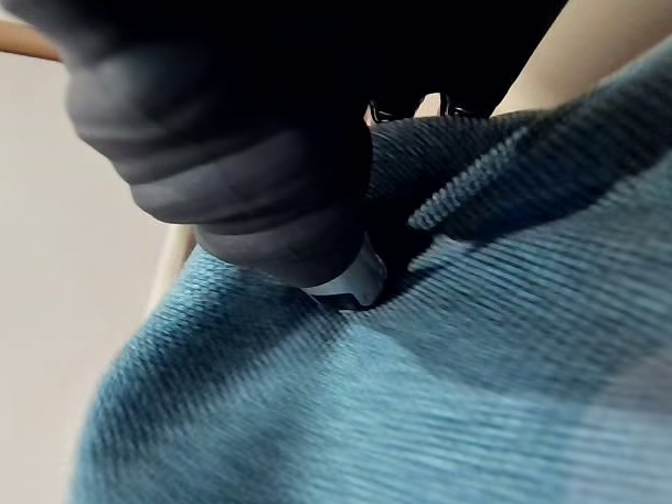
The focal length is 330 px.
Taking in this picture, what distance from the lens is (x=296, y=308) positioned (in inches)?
4.23

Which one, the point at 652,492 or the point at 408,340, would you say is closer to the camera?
the point at 652,492

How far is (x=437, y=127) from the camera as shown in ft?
0.370

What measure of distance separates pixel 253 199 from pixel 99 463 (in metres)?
0.088

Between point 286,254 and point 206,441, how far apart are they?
0.062 metres

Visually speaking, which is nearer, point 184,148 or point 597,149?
point 184,148

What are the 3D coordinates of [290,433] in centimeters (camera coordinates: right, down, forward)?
(-1.3, 5.3, 9.4)

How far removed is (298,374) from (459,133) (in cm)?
9.3

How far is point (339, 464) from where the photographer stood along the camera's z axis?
0.088 metres

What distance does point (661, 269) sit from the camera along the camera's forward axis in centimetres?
7.8

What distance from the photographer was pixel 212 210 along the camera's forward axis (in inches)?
2.59

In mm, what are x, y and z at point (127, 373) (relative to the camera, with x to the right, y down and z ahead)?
(-61, 36, 96)

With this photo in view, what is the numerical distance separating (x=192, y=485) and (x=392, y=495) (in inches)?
2.14

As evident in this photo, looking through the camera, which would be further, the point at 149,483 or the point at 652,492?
the point at 149,483

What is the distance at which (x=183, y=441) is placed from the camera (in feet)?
0.306

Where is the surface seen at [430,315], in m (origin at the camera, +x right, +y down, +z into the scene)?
(0.029, 0.019, 0.100)

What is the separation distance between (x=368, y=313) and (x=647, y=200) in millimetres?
81

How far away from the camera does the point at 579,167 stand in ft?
0.312

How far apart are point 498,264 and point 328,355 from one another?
57 millimetres

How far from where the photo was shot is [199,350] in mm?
100

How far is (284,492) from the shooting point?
0.292ft
